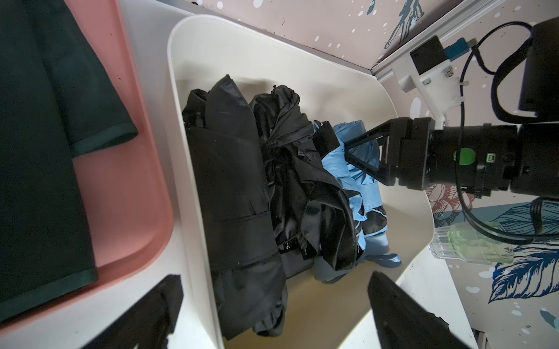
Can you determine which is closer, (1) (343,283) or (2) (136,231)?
(2) (136,231)

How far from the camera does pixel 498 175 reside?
16.6 centimetres

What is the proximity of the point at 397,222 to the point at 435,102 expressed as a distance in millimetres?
202

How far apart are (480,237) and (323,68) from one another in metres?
0.443

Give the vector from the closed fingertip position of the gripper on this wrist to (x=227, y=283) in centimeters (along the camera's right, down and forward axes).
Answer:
(-3.2, 1.8, 3.2)

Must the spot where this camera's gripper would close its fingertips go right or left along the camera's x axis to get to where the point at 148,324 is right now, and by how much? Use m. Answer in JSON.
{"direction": "left", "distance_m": 0.047}

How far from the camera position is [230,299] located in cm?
12.5

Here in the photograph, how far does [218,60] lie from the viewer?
0.190 m

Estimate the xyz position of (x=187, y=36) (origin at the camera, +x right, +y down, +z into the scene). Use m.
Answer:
(-0.068, -0.096, 0.150)

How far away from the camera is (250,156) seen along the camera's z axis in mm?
149

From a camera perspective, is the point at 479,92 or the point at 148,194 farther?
the point at 479,92

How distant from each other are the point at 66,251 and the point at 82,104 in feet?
0.311

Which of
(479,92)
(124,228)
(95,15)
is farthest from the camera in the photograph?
(479,92)

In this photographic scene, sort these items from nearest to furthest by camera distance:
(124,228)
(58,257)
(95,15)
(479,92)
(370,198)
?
1. (58,257)
2. (124,228)
3. (95,15)
4. (370,198)
5. (479,92)

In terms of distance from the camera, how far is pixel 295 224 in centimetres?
17.6

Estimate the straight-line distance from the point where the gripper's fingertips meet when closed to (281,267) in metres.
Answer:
0.058

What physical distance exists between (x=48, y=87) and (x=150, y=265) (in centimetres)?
13.6

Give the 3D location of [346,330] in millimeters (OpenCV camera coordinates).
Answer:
(54, 115, 149)

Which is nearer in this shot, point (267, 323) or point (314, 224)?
point (267, 323)

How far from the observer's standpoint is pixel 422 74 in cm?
20.4

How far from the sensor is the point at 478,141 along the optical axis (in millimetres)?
173

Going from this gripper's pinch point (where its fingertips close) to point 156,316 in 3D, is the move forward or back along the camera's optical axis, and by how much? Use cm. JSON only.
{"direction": "back", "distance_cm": 1.9}

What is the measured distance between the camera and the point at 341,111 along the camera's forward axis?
15.04 inches

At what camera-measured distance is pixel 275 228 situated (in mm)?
164

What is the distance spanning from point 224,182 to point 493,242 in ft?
1.708

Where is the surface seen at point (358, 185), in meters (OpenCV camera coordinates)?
(0.106, 0.018, 0.250)

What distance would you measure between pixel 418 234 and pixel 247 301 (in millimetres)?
287
